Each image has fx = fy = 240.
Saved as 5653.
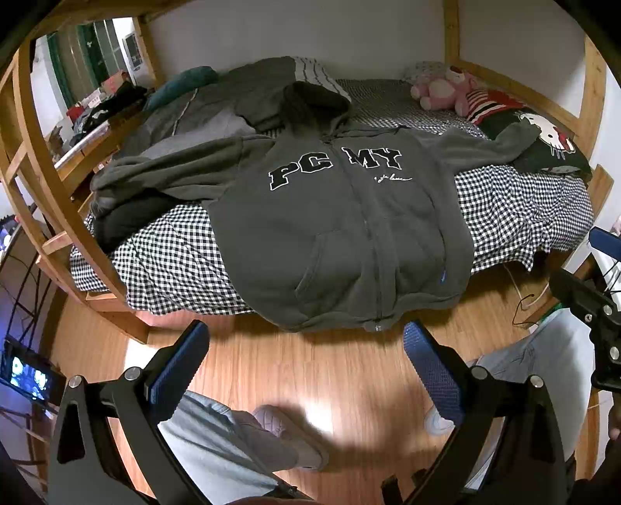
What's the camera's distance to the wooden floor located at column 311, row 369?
72.9 centimetres

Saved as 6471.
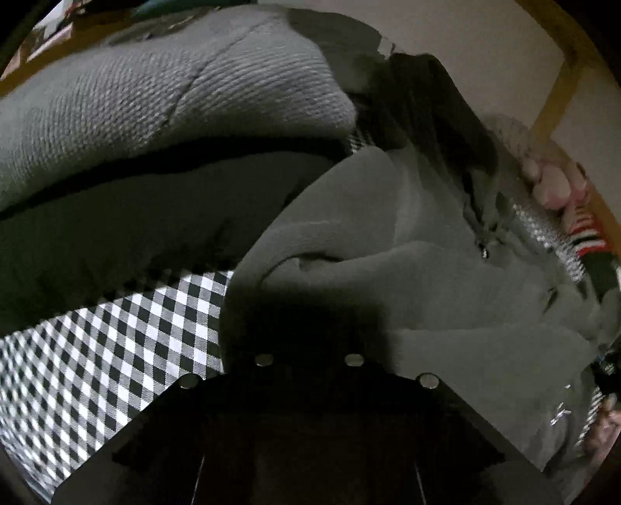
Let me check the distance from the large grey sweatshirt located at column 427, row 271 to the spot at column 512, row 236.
20.6 centimetres

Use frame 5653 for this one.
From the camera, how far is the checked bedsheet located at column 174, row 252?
47.2 centimetres

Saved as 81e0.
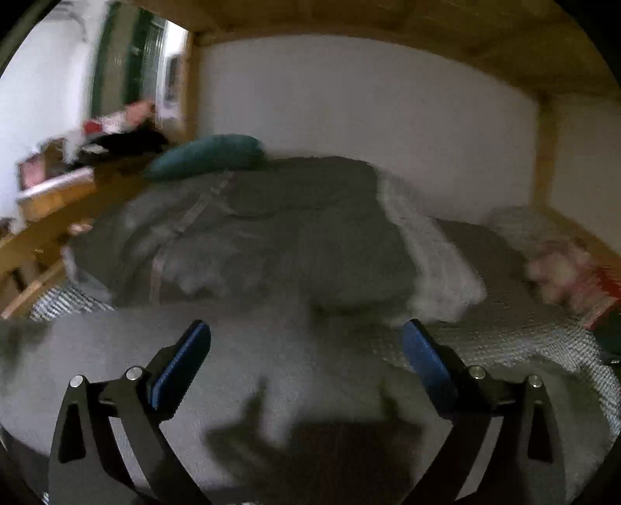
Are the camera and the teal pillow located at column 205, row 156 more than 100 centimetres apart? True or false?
false

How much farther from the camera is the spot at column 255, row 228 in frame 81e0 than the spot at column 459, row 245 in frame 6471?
29.8 centimetres

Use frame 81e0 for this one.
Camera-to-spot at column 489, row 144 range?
84.3 centimetres

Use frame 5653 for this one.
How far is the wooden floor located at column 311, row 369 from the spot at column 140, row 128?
121.7 centimetres

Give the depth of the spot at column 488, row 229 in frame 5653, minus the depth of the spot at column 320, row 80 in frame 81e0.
-38.0 centimetres

